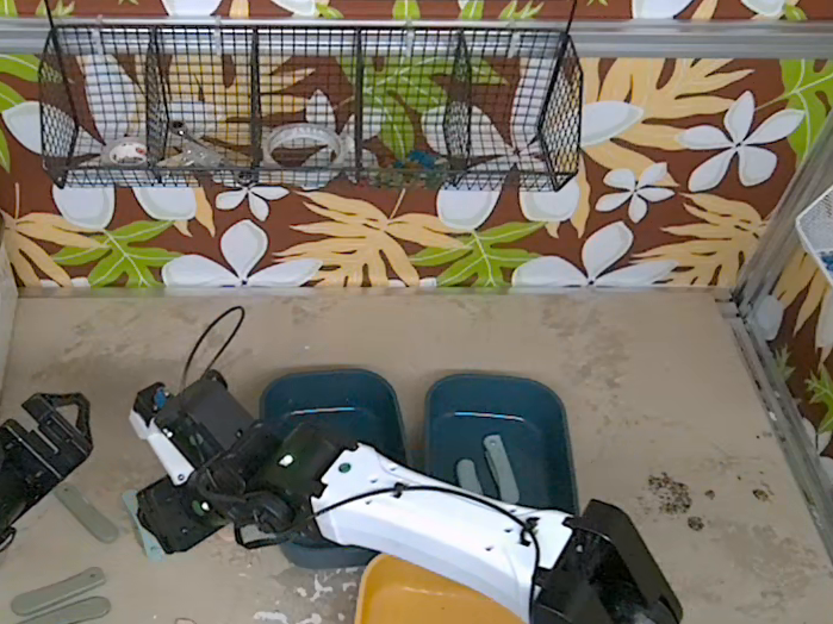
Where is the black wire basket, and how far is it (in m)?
(109, 120), 1.019 m
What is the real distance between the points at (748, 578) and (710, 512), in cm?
8.4
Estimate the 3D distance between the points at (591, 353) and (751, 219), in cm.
28.3
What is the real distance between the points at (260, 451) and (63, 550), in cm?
39.8
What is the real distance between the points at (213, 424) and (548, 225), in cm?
68.5
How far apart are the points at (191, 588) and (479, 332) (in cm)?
52.6
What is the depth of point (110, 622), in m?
0.930
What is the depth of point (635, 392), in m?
1.141
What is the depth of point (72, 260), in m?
1.237
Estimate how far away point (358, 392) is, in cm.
105.4
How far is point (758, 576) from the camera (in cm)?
96.2
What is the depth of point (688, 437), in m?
1.082
